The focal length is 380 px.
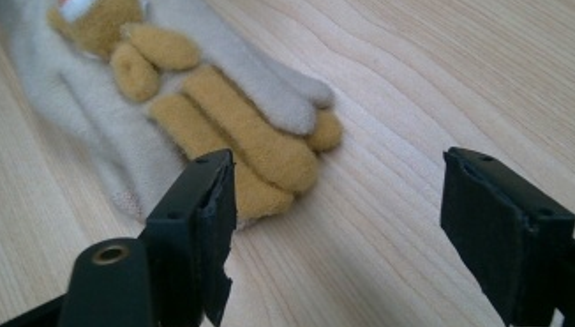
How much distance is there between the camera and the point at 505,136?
0.163 metres

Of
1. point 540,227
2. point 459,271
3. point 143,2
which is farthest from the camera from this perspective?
point 143,2

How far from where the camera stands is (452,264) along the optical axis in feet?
0.476

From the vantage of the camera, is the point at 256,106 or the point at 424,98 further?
the point at 424,98

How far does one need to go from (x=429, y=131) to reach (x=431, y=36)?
56mm

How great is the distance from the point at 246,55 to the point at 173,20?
35 mm

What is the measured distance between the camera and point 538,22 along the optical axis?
185 millimetres

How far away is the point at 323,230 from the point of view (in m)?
0.157

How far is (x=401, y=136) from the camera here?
169 millimetres

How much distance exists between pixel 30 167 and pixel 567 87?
0.256m

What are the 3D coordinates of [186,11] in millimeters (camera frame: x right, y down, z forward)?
(-45, -67, 168)

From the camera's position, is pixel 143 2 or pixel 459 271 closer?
pixel 459 271

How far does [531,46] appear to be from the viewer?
7.08 inches

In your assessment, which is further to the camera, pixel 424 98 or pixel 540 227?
pixel 424 98

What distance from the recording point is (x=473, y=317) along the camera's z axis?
0.449 feet

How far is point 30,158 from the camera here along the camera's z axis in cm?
19.0

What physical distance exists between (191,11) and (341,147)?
90 millimetres

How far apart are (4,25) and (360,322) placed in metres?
0.215

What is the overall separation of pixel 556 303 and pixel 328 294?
0.088 metres

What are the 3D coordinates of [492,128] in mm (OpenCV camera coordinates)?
(92, -16, 166)

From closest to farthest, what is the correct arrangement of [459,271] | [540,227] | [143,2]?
[540,227] → [459,271] → [143,2]

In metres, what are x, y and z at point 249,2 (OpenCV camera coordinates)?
(-0.021, -0.091, 0.215)

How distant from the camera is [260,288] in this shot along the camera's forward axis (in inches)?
5.96
